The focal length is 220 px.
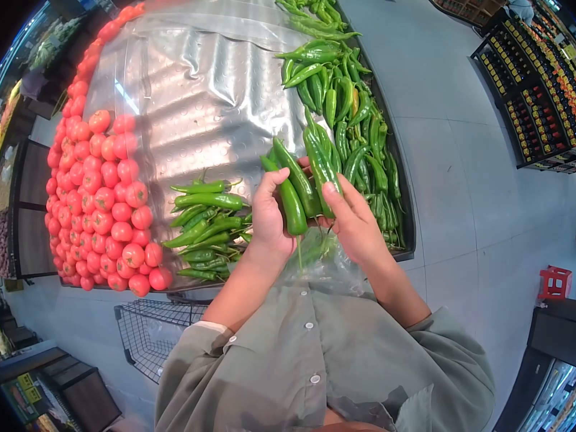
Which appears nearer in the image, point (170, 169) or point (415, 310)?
point (415, 310)

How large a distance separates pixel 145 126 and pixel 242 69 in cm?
30.5

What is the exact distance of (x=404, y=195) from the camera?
0.584 metres

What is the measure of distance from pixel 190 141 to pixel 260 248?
373 millimetres

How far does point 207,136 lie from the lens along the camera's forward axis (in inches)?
19.54

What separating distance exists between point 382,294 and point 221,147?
0.470 m

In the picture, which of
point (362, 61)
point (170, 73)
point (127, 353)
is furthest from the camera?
point (127, 353)

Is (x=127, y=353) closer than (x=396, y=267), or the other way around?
(x=396, y=267)

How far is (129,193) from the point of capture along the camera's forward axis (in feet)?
1.556

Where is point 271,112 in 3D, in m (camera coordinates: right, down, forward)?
(-0.044, -0.256, 0.505)

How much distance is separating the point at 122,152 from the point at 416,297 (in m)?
0.710

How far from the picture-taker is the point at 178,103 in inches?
18.11

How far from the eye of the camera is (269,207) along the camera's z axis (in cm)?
28.4

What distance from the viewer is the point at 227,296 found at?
12.70 inches

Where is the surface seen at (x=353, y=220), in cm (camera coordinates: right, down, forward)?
(7.9, 0.6, 26.1)

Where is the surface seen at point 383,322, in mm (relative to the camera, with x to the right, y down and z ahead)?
(140, 157, 279)

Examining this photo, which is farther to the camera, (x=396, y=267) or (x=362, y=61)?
(x=362, y=61)

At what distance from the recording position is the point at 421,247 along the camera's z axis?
1.468m

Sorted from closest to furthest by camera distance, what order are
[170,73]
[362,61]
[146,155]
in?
1. [170,73]
2. [146,155]
3. [362,61]

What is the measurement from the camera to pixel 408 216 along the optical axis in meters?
0.556

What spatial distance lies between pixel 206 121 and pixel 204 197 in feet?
0.615

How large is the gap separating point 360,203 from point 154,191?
1.834 ft

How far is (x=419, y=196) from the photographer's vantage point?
4.927 feet
